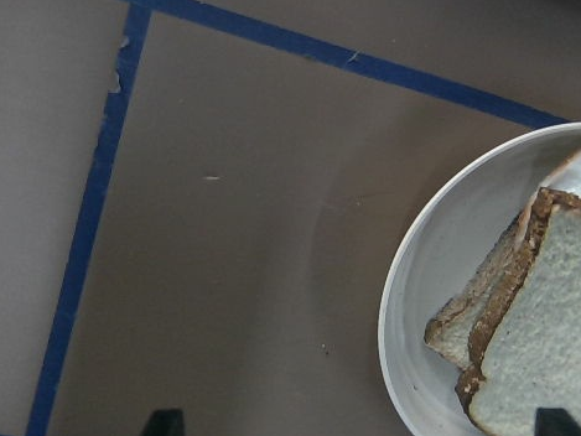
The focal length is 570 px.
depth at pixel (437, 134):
28.9 cm.
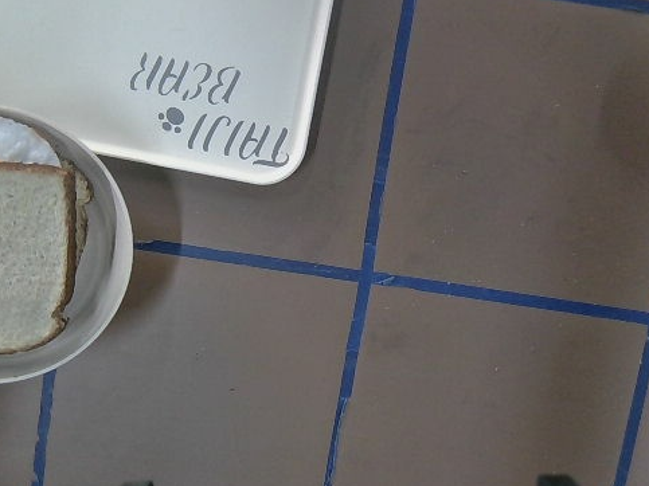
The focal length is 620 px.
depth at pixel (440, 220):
50.1 cm.
